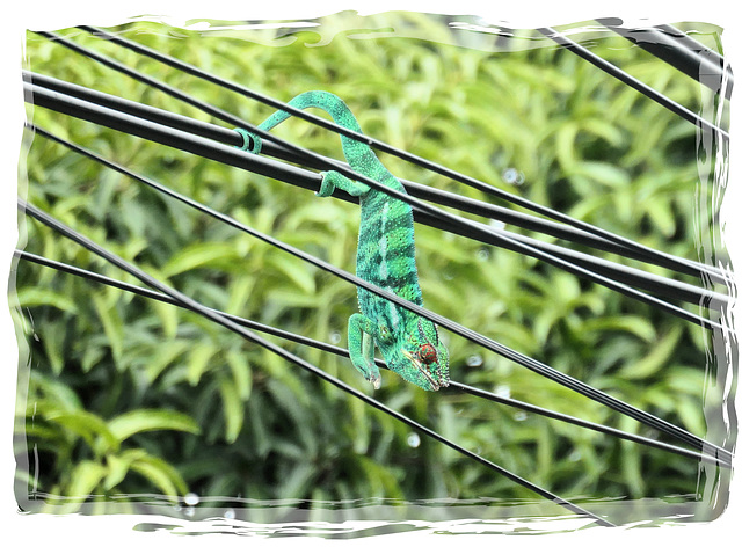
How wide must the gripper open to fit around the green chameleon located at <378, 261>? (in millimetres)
59
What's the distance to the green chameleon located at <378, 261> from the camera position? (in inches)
49.9
